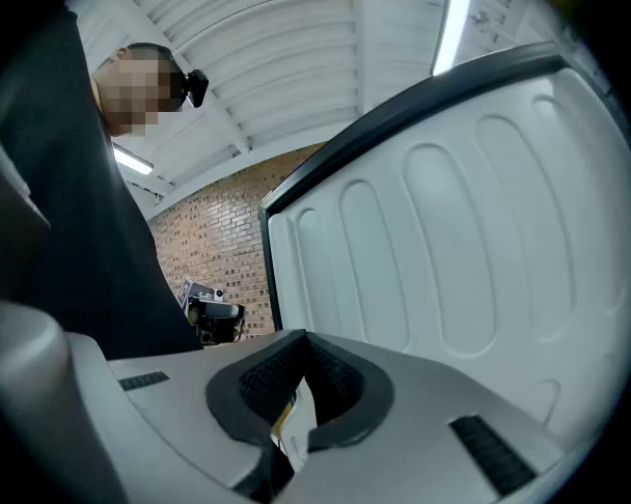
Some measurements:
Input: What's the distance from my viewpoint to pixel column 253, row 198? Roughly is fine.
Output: Looks like 1.7 m.
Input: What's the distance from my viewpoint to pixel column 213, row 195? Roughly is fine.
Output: Looks like 1.9 m.
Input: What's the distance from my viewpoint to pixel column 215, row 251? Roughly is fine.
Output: Looks like 1.7 m.
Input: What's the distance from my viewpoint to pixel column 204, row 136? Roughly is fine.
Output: Looks like 1.6 m.
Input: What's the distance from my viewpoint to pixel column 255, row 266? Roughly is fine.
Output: Looks like 1.6 m.
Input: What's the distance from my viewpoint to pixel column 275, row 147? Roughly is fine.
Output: Looks like 1.8 m.
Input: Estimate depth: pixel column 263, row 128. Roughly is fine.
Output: Pixel column 263, row 128 sits about 1.8 m away.
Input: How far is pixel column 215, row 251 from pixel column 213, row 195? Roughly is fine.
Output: The distance is about 0.8 m.
